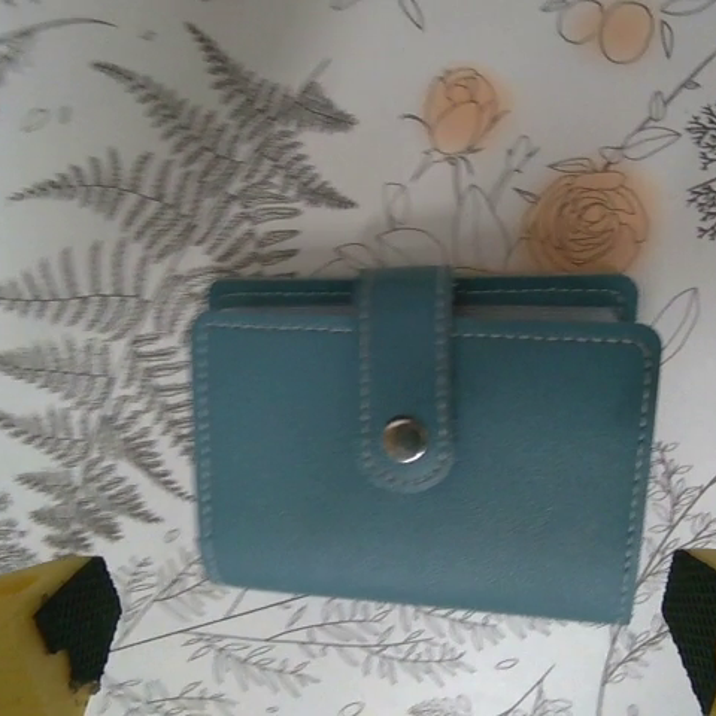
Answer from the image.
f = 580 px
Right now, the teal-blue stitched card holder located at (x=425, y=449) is 0.037 m from the gripper tips.
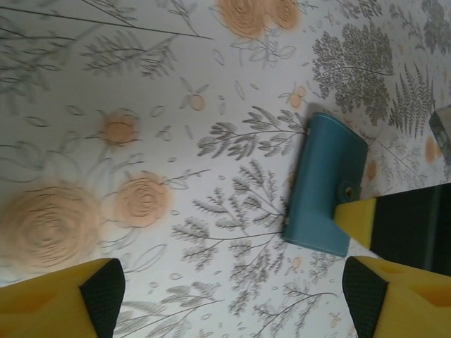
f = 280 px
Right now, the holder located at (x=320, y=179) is 0.140 m from the gripper tips.
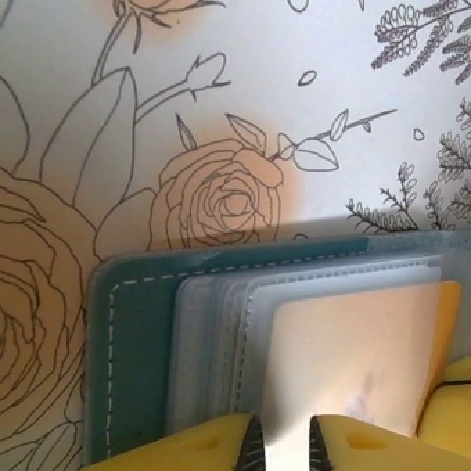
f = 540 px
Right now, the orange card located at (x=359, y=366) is 0.026 m from the gripper tips.
